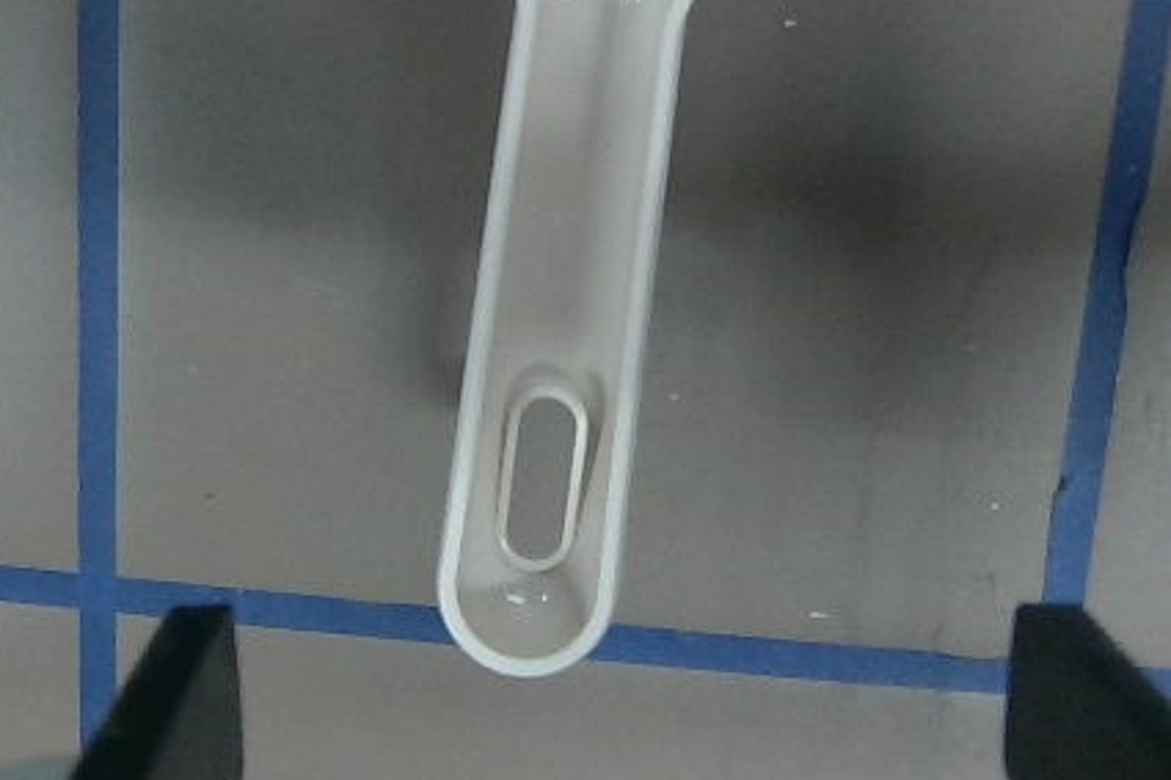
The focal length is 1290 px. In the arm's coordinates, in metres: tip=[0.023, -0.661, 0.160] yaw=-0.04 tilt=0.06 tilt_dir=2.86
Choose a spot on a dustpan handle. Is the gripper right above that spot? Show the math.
Dustpan handle: at (555, 367)
Spot straight below the gripper: (628, 454)
Gap right in the image ≈ -0.014 m
Gap up in the image ≈ 0.012 m
Image right, in the arm's axes = (cos(yaw), sin(yaw)) = (cos(-0.04), sin(-0.04)) = (0.999, -0.040)
Image up, in the arm's axes = (-sin(yaw), cos(yaw)) = (0.040, 0.999)
Move = gap right · image right + gap up · image up = -0.014 · (0.999, -0.040) + 0.012 · (0.040, 0.999) = (-0.014, 0.013) m
New position = tip + move = (0.023, -0.661) + (-0.014, 0.013) = (0.009, -0.648) m
Length of the move = √((-0.014)² + 0.013²) = 0.019 m
Lined up (within 0.02 m)? 0.019 < 0.02, so yes
